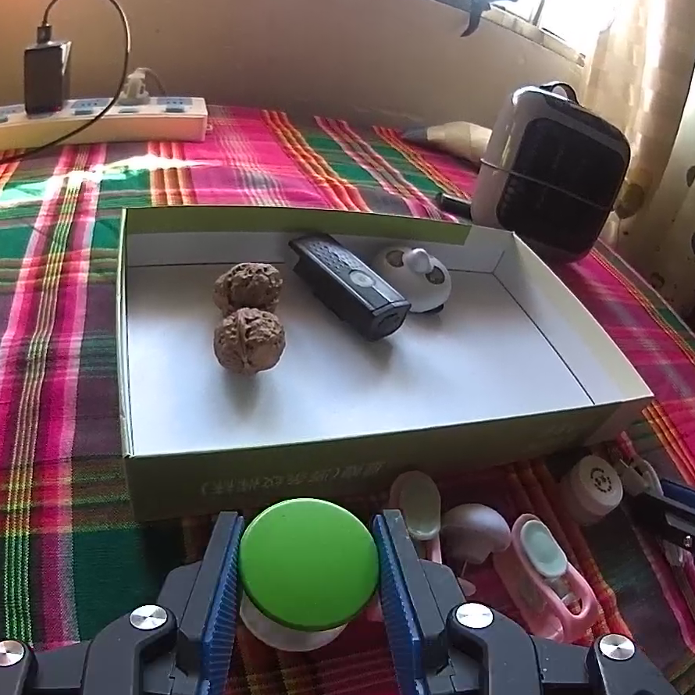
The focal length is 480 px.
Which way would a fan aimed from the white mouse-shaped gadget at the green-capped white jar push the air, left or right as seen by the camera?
left
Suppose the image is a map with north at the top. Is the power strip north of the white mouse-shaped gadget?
yes
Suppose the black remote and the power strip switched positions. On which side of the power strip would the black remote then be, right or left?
left
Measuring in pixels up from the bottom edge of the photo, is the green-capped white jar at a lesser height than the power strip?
yes
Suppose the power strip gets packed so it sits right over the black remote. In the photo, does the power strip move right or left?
right
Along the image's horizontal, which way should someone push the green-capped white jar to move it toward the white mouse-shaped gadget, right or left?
right
